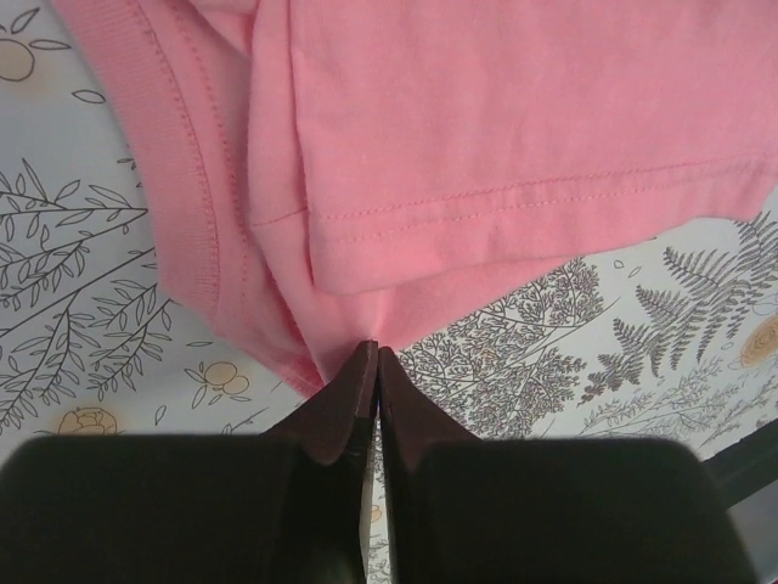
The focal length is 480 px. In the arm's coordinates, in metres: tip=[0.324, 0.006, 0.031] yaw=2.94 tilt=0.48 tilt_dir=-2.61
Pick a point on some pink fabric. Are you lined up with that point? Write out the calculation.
Pink fabric: at (362, 169)
Spot straight below the gripper: (355, 321)
Gap right in the picture: about -0.001 m
Gap up in the picture: about 0.056 m
Picture right, in the arm's axes = (cos(yaw), sin(yaw)) = (cos(2.94), sin(2.94)) = (-0.980, 0.200)
Picture up, in the arm's axes = (-sin(yaw), cos(yaw)) = (-0.200, -0.980)
Move = gap right * picture right + gap up * picture up = -0.001 * (-0.980, 0.200) + 0.056 * (-0.200, -0.980) = (-0.010, -0.055) m
New position = tip + move = (0.324, 0.006) + (-0.010, -0.055) = (0.314, -0.049) m
Length of the move = sqrt((-0.010)^2 + (-0.055)^2) = 0.056 m
Lined up (within 0.02 m)? 0.056 >= 0.02, so no
